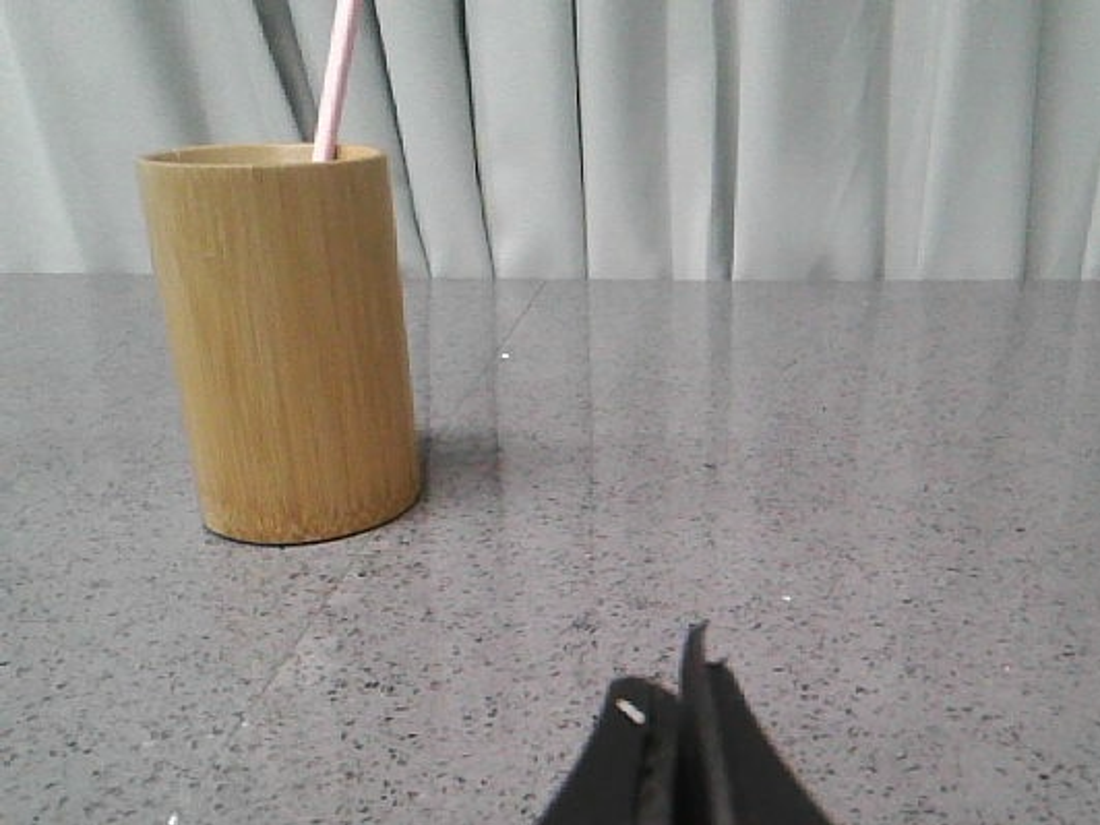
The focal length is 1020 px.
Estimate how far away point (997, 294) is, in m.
0.71
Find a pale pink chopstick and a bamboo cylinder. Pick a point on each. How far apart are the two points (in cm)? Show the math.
Pale pink chopstick: at (333, 79), depth ≈ 38.1 cm
Bamboo cylinder: at (286, 342), depth ≈ 33.6 cm
Offset in the image plane ≈ 10.3 cm
Depth offset = 38.1 - 33.6 = 4.5 cm
Straight-line distance = √(offset in the image plane² + depth offset²) = √(10.3² + 4.5²) = 11.2 cm
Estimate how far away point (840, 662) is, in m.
0.29
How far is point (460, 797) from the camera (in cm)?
24.4
